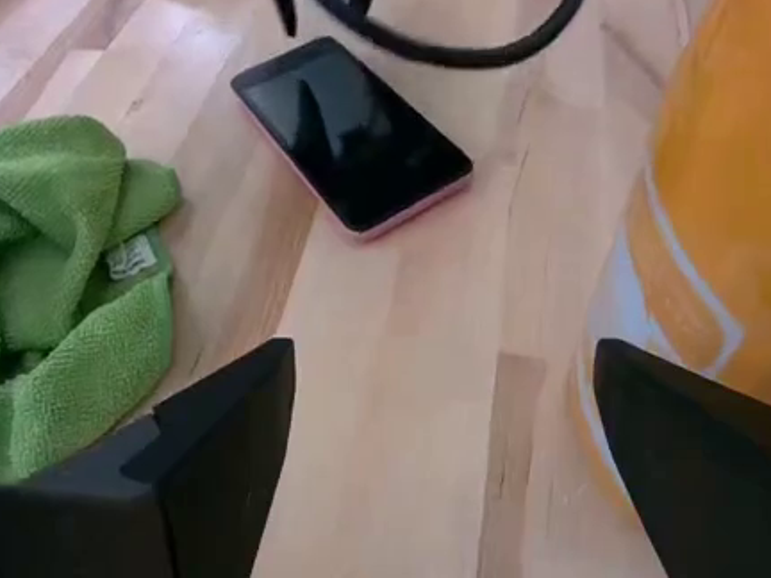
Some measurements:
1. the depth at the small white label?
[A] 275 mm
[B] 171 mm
[A] 275 mm
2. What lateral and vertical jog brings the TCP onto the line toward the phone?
17 mm to the left; 0 mm up
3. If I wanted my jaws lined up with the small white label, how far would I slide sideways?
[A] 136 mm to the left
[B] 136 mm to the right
[A] 136 mm to the left
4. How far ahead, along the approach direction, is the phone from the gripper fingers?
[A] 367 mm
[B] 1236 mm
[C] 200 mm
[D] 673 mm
[C] 200 mm
